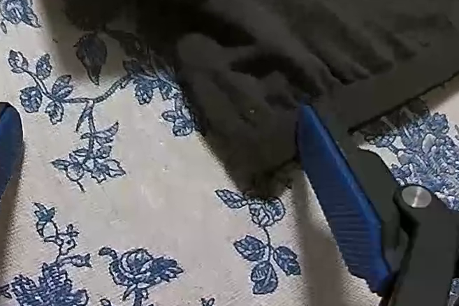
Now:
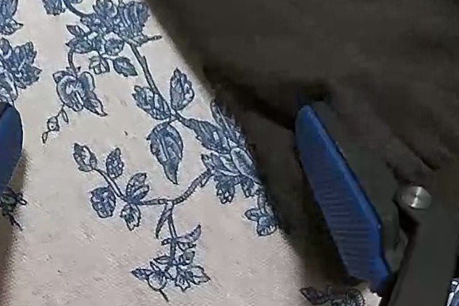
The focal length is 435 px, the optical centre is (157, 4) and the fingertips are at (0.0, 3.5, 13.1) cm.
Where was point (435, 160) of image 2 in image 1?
[349, 74]
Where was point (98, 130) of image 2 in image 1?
[31, 38]
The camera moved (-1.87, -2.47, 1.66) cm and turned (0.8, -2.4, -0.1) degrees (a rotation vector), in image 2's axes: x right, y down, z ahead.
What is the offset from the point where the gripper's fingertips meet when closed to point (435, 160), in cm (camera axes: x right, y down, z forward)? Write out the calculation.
Match in image 1: (349, 74)
Lens distortion: too large to triangulate
Estimated depth: about 11.1 cm
Right of the camera: about 8.8 cm
Down from the camera: about 4.9 cm
Offset = (right, down, depth) - fingertips = (8.8, 4.9, 11.1) - (0.0, 3.5, 13.1) = (8.8, 1.4, -2.0) cm
Would closing now pinch that exact spot? no
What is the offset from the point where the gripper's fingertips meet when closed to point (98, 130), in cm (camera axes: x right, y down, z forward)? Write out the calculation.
Match in image 1: (31, 38)
Lens distortion: small
With the camera's turn undone = (31, 38) rotated by (-0.8, 2.4, 0.1) degrees = (50, 44)
Disparity in y = 44 - 130 = -86 px
Pixels from centre = 44 - 4 = 40 px
Depth = (focal length * move down - pixels from centre * move ahead) / disparity = (435 * (-2.47) - 40 * 1.66) / (-86) = (-1074.45 - 66.4) / (-86) = -1140.85 / (-86) = 13.3 cm
Right of the camera: about -1.9 cm
Down from the camera: about 4.0 cm
Offset = (right, down, depth) - fingertips = (-1.9, 4.0, 13.3) - (0.0, 3.5, 13.1) = (-1.9, 0.5, 0.2) cm
Would closing now pinch that exact spot? yes
